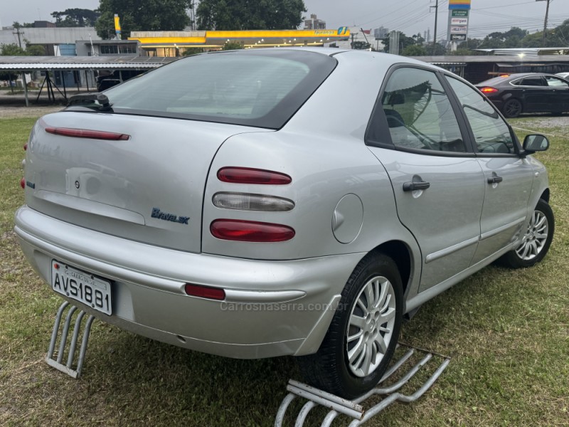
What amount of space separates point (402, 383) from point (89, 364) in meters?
1.59

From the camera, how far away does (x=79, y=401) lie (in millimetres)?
2221

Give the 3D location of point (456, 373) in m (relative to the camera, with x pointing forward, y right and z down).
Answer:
(2.42, 0.87, 0.81)

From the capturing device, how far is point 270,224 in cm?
160

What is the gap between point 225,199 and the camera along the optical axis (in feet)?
5.29

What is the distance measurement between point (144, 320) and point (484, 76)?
113 ft

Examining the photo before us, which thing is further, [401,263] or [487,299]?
[487,299]

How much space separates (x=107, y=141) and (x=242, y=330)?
874mm

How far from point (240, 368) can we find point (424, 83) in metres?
1.81

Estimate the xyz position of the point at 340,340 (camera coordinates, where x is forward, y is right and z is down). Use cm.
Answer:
(190, 22, 50)

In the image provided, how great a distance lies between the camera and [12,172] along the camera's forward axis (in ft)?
23.4

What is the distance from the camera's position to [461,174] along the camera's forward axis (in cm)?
250

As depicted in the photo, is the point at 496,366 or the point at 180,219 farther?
the point at 496,366

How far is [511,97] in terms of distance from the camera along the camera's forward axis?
46.8 ft

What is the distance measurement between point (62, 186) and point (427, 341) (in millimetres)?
2064

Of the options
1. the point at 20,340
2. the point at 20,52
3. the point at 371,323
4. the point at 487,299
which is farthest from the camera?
the point at 20,52

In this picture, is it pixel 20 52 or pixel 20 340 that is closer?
pixel 20 340

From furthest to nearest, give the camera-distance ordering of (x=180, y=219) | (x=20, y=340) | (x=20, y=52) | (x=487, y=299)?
(x=20, y=52) → (x=487, y=299) → (x=20, y=340) → (x=180, y=219)

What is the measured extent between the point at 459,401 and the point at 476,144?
1451 mm

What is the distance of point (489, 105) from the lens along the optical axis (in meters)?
3.18

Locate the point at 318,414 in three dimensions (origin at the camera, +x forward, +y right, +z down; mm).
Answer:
(2143, 151, 897)

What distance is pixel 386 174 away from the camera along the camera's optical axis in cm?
201

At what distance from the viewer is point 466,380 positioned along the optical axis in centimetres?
237
